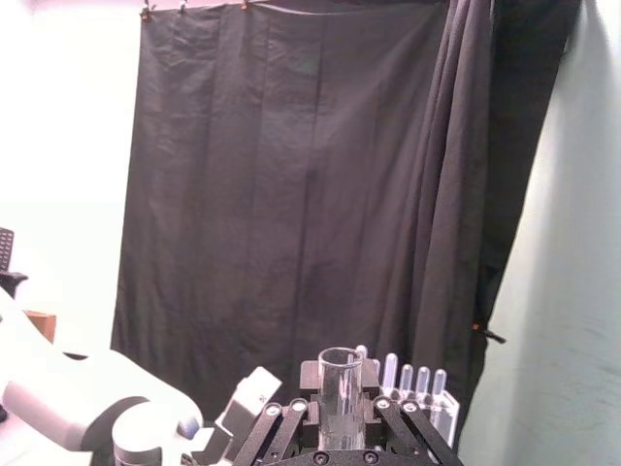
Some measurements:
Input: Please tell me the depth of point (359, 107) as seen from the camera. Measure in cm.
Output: Looks like 120.8 centimeters.
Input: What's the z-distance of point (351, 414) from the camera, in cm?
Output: 14.4 centimeters or so.
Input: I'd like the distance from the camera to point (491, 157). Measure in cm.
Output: Point (491, 157) sits about 104.5 centimeters away.
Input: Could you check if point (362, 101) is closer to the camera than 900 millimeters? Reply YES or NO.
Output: NO.
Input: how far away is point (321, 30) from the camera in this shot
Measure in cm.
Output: Looks like 126.8 centimeters.
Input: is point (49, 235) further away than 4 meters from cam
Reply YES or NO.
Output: NO.
